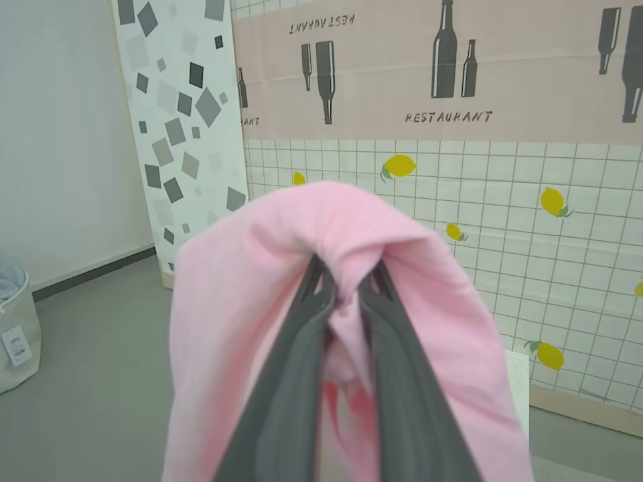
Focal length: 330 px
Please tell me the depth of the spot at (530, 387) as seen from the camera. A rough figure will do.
73 cm.

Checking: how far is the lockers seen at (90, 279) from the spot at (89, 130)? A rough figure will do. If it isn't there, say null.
null

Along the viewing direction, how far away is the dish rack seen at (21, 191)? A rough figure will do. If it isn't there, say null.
null

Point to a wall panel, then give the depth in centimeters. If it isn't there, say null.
(610, 254), 58 cm

